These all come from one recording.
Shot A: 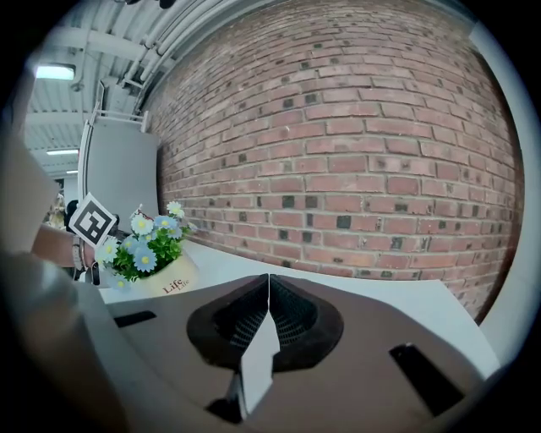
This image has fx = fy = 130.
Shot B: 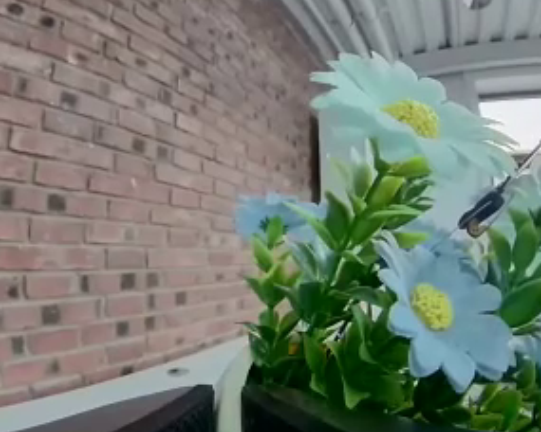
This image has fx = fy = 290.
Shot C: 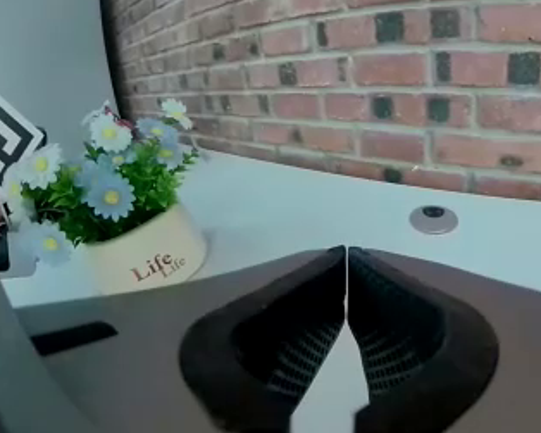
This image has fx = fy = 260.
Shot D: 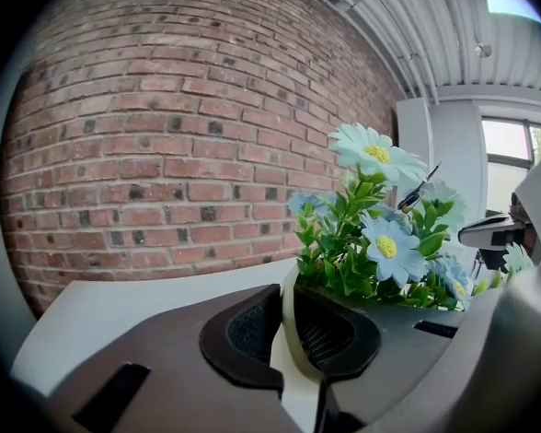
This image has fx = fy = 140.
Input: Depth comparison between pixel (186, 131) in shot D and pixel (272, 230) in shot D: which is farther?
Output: pixel (272, 230) in shot D
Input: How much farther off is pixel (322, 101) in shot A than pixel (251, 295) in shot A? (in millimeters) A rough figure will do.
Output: 235
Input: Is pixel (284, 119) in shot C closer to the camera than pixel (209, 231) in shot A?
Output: Yes.
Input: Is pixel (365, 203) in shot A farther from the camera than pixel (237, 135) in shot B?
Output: No.
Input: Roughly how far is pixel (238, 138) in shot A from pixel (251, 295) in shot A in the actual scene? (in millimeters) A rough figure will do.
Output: 542
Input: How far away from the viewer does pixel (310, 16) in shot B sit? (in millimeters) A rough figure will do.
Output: 1672
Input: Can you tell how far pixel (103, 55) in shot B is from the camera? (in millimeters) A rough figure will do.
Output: 596
